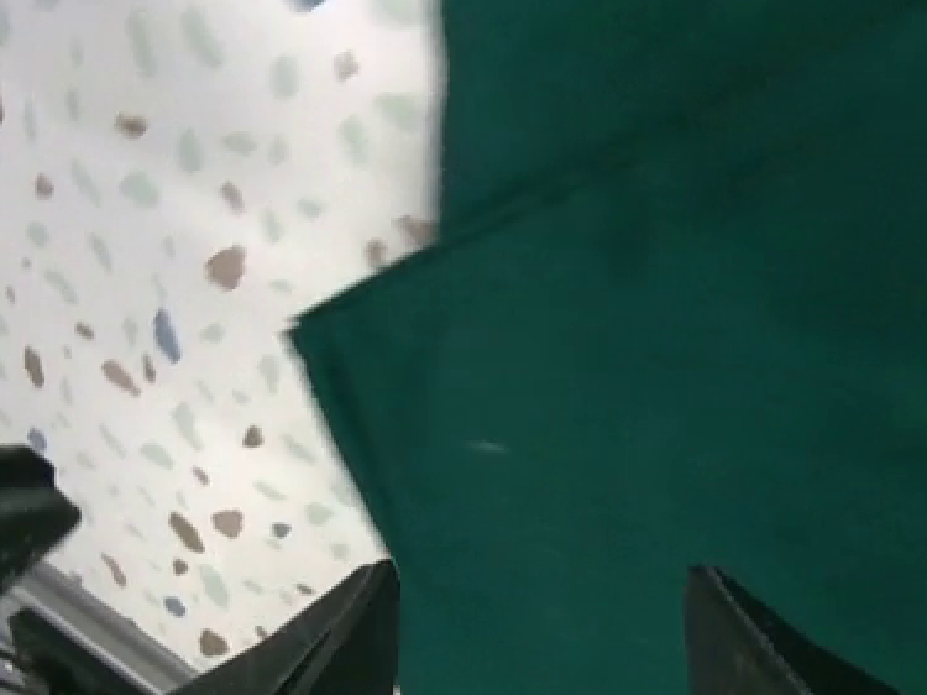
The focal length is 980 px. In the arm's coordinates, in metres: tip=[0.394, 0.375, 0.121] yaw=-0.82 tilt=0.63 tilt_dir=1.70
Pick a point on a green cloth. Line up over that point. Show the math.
Green cloth: pixel (871, 273)
Where the gripper would land: (725, 393)
Gap right in the image ≈ 0.024 m
Gap up in the image ≈ 0.028 m
Image right, in the arm's axes = (cos(yaw), sin(yaw)) = (cos(-0.82), sin(-0.82)) = (0.682, -0.731)
Image up, in the arm's axes = (-sin(yaw), cos(yaw)) = (0.731, 0.682)
Move = gap right · image right + gap up · image up = 0.024 · (0.682, -0.731) + 0.028 · (0.731, 0.682) = (0.037, 0.002) m
New position = tip + move = (0.394, 0.375) + (0.037, 0.002) = (0.431, 0.377) m
Distance to move = √(0.037² + 0.002²) = 0.037 m
Lined up to begin with (within 0.02 m)? 0.037 ≥ 0.02, so no
